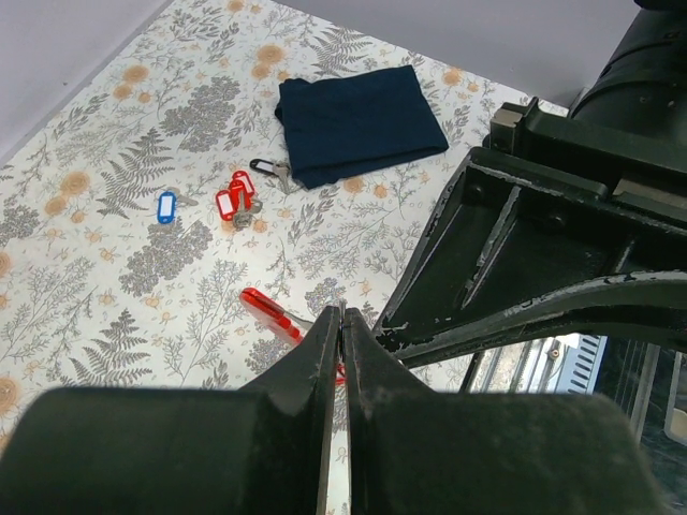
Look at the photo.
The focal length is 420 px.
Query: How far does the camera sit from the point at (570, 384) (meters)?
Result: approx. 0.485 meters
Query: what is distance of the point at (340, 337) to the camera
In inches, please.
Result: approx. 4.8 inches
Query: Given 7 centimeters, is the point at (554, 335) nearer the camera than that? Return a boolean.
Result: false
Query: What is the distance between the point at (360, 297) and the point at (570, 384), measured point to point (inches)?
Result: approx. 10.6 inches
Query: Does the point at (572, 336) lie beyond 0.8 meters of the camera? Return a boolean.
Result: false
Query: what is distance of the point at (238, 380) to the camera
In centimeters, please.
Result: approx. 48.3 centimeters
